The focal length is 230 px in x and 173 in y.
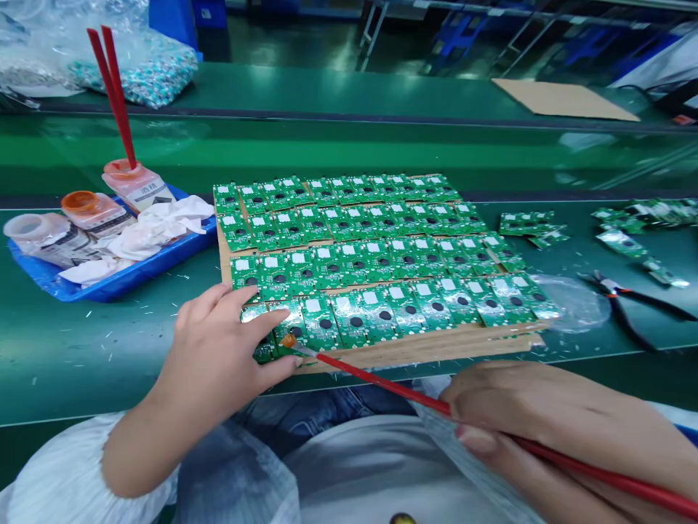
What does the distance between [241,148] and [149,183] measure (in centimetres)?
72.1

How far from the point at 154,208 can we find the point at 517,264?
0.451 meters

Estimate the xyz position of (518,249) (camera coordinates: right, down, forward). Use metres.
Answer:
(0.287, -0.029, 0.510)

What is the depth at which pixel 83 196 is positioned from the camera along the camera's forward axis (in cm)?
19.0

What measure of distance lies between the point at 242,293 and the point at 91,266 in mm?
206

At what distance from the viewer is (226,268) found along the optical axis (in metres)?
0.223

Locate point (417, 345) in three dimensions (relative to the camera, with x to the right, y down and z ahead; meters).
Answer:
(0.068, 0.117, 0.272)

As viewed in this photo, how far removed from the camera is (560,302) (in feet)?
1.431

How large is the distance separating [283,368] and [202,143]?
90.9 centimetres

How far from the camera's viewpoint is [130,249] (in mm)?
196

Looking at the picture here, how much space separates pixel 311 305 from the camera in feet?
0.759

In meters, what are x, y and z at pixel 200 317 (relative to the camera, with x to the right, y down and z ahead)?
(-0.115, 0.058, 0.156)

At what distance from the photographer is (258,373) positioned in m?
0.159

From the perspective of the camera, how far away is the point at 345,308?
0.795 ft

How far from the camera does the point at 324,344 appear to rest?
0.216 meters

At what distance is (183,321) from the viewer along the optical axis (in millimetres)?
159
